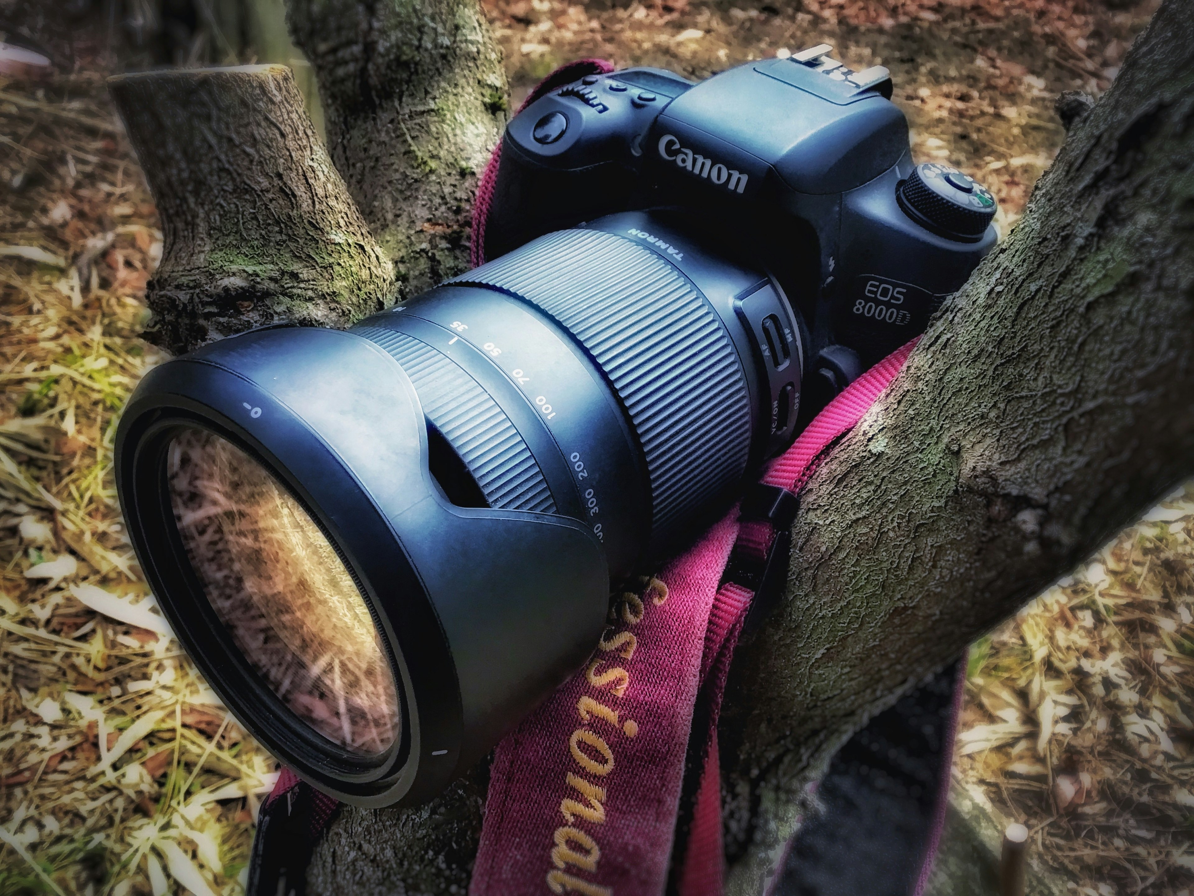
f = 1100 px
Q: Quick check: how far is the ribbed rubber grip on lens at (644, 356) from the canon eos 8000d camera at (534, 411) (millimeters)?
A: Close to 34 mm.
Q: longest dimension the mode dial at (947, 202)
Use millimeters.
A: I'd say 25 mm.
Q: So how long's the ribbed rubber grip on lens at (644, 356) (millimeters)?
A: around 70 mm
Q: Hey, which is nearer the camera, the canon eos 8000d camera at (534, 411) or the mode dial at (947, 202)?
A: Going with the canon eos 8000d camera.
